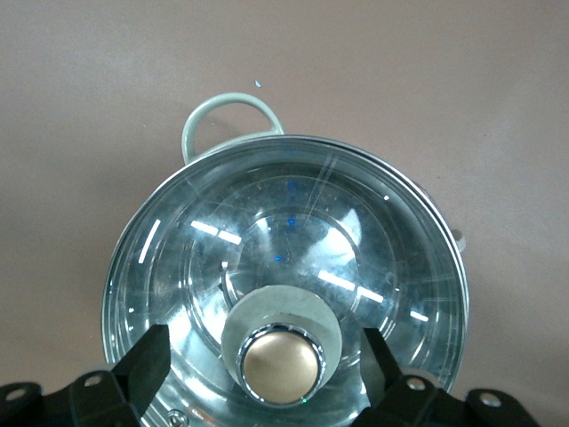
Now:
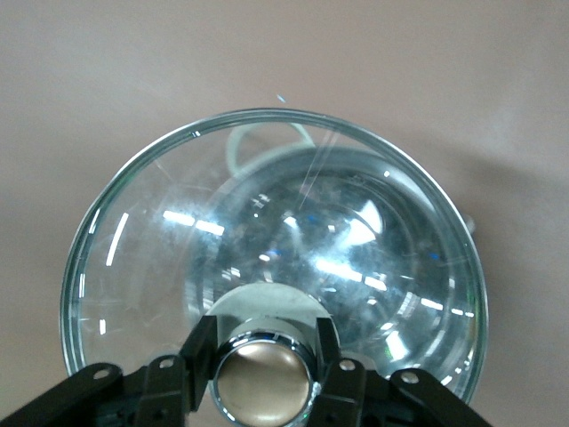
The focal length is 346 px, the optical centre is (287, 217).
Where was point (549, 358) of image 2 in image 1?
[536, 393]
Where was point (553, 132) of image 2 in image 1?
[555, 145]
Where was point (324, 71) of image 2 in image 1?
[309, 58]
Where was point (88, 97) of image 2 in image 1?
[38, 66]
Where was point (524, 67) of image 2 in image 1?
[528, 71]
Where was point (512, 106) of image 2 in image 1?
[513, 113]
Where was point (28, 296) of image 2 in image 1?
out of view
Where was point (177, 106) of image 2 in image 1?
[141, 84]
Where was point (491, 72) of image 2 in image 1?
[492, 74]
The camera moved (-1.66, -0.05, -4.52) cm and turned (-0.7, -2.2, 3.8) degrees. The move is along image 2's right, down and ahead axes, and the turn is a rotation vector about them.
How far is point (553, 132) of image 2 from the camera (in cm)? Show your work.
Match in image 1: (555, 145)
Lens distortion: small
Without the rotation = (555, 145) rotated by (0.7, 2.2, -3.8) degrees = (572, 120)
Shift in x = 572 − 553 = 19 px
Pixels from centre = 572 − 287 = 285 px
Depth = (focal length × move right − pixels from centre × move ahead) ÷ shift = (346 × (-1.66) − 285 × (-4.52)) ÷ 19 = (-574.36 − (-1288.2)) ÷ 19 = 713.84 ÷ 19 = 37.6 cm
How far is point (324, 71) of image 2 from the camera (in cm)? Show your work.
Match in image 1: (309, 58)
Lens distortion: small
Without the rotation = (309, 58) rotated by (0.7, 2.2, -3.8) degrees = (312, 51)
Shift in y = 51 − 71 = -20 px
Pixels from centre = 51 − 217 = -166 px
Depth = (focal length × move down − pixels from centre × move ahead) ÷ shift = (346 × (-0.05) − (-166) × (-4.52)) ÷ (-20) = (-17.3 − 750.32) ÷ (-20) = -767.62 ÷ (-20) = 38.4 cm
